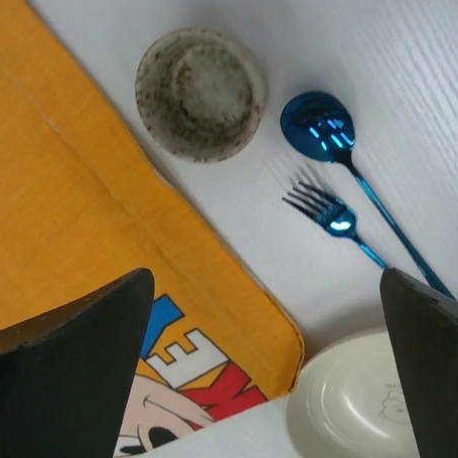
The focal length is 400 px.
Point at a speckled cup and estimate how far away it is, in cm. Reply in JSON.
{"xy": [200, 86], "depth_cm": 24.4}
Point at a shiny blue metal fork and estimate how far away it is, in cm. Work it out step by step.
Position in the image: (334, 216)
Opposite edges: (332, 236), (352, 209)
Span in pixels = sqrt((352 - 332)**2 + (236 - 209)**2) = 34 px
Actual span ~ 2.3 cm
Distance = focal length * actual span / span in pixels = 400 * 2.3 / 34 = 27.1 cm
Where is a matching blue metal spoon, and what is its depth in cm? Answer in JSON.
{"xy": [317, 125], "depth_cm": 22.3}
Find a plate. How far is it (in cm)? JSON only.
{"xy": [346, 407], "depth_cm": 34.4}
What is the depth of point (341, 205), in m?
0.265
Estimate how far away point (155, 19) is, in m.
0.234
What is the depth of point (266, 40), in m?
0.230
